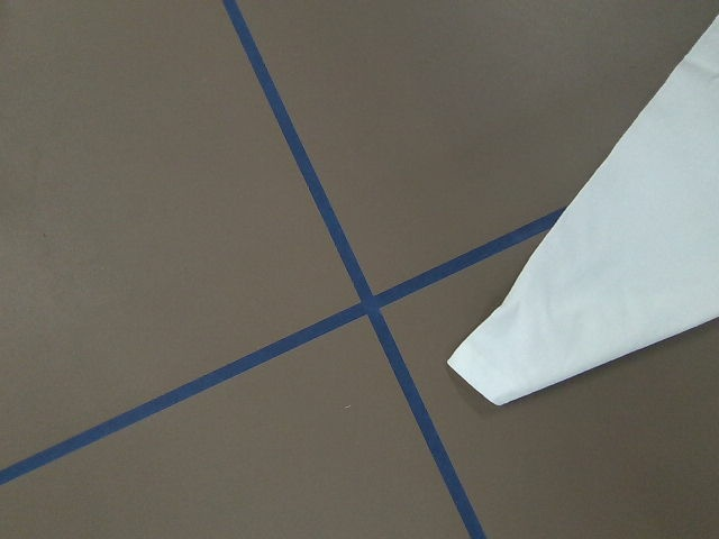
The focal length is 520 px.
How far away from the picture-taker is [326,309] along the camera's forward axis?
1.261ft

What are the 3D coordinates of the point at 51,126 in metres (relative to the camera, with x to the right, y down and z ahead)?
(-0.248, -0.117, 0.418)

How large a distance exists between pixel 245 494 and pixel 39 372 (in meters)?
0.181

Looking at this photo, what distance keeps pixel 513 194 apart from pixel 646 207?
95mm

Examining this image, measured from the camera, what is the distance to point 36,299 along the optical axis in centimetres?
39.9

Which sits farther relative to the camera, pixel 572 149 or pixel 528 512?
pixel 572 149

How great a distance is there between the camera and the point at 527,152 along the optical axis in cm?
39.1

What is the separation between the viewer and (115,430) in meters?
0.383

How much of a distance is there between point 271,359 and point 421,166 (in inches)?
7.18

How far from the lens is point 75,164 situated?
41.2 cm

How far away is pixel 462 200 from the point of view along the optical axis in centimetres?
38.9

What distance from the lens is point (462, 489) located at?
0.363 m

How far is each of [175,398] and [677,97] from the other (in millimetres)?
434

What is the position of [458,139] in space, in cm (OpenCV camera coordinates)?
(7.5, -10.0, 39.5)

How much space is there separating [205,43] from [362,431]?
0.326 m

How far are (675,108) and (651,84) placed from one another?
0.025 m

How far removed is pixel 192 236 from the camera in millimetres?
398

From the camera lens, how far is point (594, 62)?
1.300 ft

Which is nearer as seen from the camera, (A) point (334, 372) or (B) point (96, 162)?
(A) point (334, 372)

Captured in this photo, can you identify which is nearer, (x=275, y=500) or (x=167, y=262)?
(x=275, y=500)

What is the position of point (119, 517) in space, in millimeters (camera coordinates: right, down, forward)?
(-173, 176, 374)
